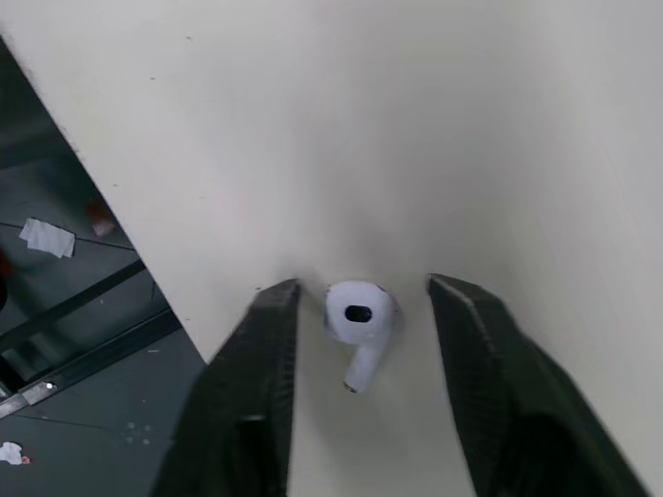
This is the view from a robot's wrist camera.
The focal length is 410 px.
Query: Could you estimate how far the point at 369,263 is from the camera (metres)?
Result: 0.100 m.
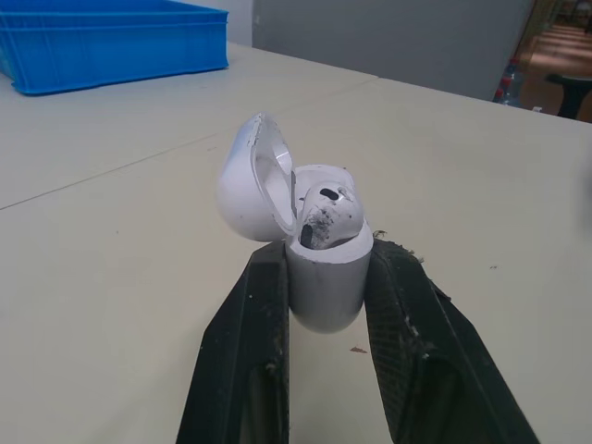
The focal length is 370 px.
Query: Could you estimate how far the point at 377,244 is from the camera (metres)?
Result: 0.082 m.
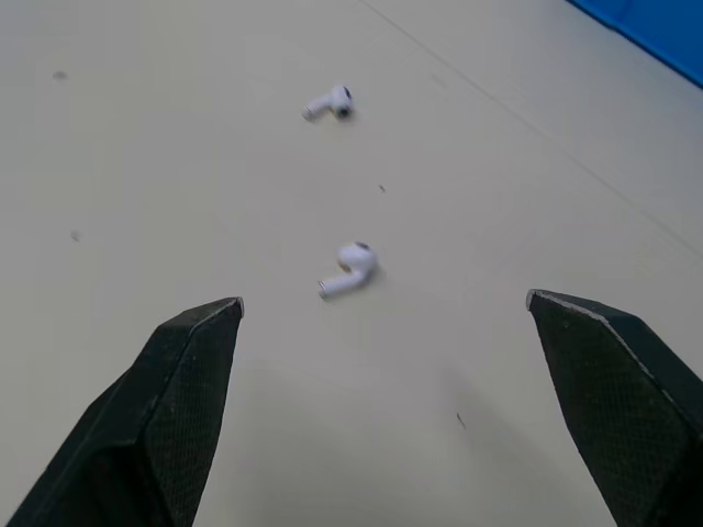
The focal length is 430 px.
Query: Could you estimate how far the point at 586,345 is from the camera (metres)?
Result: 0.079 m.
